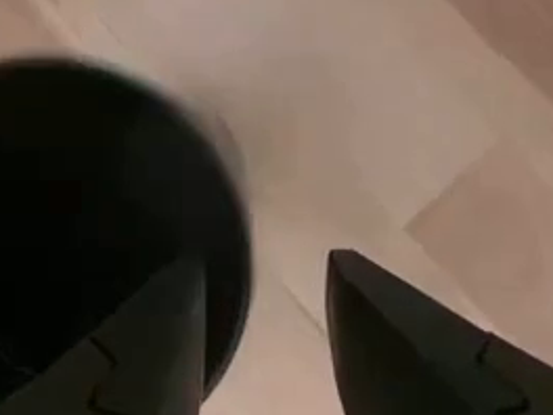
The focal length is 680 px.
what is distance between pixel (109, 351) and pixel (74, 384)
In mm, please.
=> 7 mm.
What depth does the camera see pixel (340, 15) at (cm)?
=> 24.2 cm.
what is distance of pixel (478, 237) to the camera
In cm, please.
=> 25.4 cm.
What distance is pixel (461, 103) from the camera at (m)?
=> 0.246 m.
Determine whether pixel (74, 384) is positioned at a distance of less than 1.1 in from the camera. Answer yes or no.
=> No.
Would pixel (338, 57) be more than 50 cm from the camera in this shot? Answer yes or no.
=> No.
